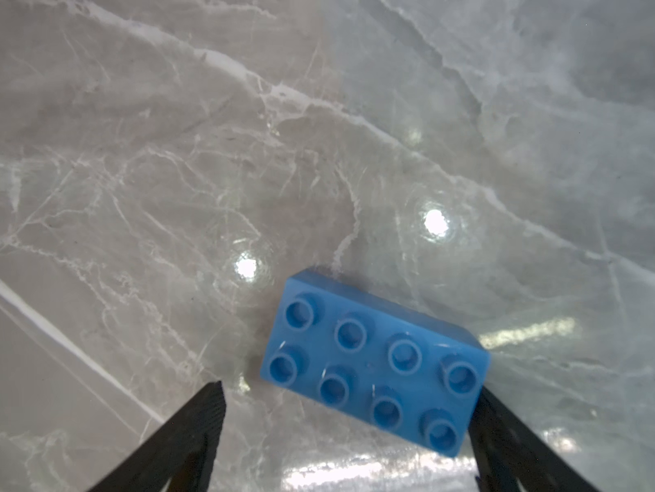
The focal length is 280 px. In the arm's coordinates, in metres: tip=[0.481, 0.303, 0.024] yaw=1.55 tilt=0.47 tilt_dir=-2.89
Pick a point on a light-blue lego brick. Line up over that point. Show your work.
Light-blue lego brick: at (375, 366)
Going straight down, the gripper lands at: (345, 397)
Error right in the picture ≈ 0.011 m
Error up in the picture ≈ 0.015 m
Picture right, in the arm's axes = (cos(yaw), sin(yaw)) = (cos(1.55), sin(1.55)) = (0.021, 1.000)
Picture up, in the arm's axes = (-sin(yaw), cos(yaw)) = (-1.000, 0.021)
Move = error right * picture right + error up * picture up = 0.011 * (0.021, 1.000) + 0.015 * (-1.000, 0.021) = (-0.015, 0.011) m
Goal = tip + move = (0.481, 0.303) + (-0.015, 0.011) = (0.466, 0.314) m
Length of the move = sqrt((-0.015)^2 + 0.011^2) = 0.019 m
Lined up to begin with (within 0.02 m)? 0.019 < 0.02, so yes
